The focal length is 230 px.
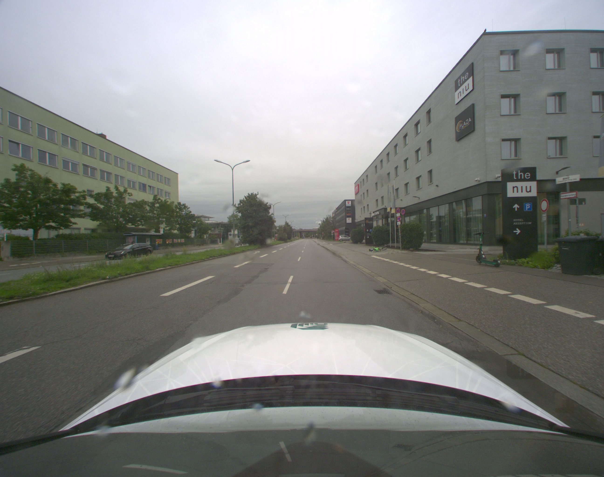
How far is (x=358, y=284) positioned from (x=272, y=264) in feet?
20.9

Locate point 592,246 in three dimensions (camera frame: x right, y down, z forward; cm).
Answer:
(771, 26, 608)

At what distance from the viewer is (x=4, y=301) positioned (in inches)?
206

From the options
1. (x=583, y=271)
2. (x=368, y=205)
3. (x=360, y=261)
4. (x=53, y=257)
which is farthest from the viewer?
(x=368, y=205)

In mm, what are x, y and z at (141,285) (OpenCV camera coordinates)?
(-5442, 1582, 7476)

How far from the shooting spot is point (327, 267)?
439 inches

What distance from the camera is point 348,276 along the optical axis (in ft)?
28.5

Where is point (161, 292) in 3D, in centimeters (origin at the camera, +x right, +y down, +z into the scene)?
(-413, 156, 645)

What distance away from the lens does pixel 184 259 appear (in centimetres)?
1370

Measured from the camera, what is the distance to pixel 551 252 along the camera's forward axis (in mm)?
7367

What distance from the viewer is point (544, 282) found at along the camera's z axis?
565 cm

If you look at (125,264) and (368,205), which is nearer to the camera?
(125,264)

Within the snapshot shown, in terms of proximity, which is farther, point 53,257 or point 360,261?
point 53,257

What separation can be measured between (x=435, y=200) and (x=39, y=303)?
87.4ft

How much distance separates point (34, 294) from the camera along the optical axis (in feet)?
19.3

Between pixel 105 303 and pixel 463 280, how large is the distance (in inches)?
373

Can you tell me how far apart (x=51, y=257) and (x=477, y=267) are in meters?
33.3

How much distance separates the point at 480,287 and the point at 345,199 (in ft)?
212

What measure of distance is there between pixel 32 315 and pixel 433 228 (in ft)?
89.4

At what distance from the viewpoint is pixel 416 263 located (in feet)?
34.3

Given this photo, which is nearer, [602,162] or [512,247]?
[512,247]

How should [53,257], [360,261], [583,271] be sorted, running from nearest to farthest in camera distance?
[583,271] < [360,261] < [53,257]

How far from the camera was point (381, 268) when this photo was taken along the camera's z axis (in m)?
9.89
